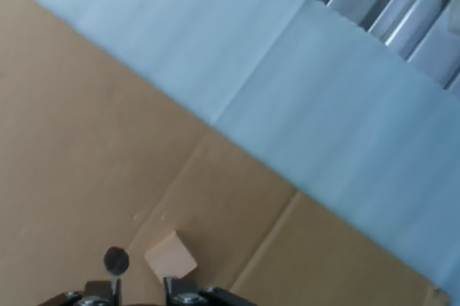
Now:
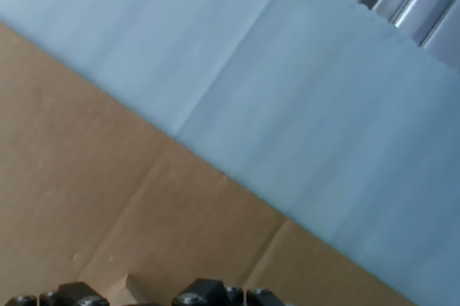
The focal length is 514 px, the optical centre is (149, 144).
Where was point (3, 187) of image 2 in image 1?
[83, 161]
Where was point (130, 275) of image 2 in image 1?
[177, 231]
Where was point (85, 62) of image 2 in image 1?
[145, 68]
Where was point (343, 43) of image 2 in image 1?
[344, 57]
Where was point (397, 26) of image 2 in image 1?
[387, 44]
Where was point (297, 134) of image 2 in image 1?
[308, 125]
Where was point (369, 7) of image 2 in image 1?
[365, 29]
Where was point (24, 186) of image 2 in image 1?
[98, 161]
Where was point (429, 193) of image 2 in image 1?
[411, 173]
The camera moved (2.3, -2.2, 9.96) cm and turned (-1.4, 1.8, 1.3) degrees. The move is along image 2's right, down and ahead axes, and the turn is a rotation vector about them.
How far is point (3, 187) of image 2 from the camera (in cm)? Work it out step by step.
In image 1: (83, 161)
Lens distortion: small
Without the rotation = (83, 161) rotated by (1.4, -1.8, -1.3) degrees = (67, 150)
Parallax in x = 67 - 3 = 64 px
Pixels from centre = 67 - 149 = -82 px
Depth = (focal length * move right - pixels from centre * move ahead) / parallax = (514 * 2.3 - (-82) * 9.96) / 64 = (1182.2 - (-816.72)) / 64 = 1998.92 / 64 = 31.2 cm
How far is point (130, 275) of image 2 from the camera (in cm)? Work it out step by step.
In image 1: (177, 231)
Lens distortion: small
Without the rotation = (177, 231) rotated by (1.4, -1.8, -1.3) degrees = (163, 218)
Parallax in y = 218 - 275 = -57 px
Pixels from centre = 218 - 144 = 74 px
Depth = (focal length * move down - pixels from centre * move ahead) / parallax = (514 * (-2.2) - 74 * 9.96) / (-57) = (-1130.8 - 737.04) / (-57) = -1867.84 / (-57) = 32.8 cm
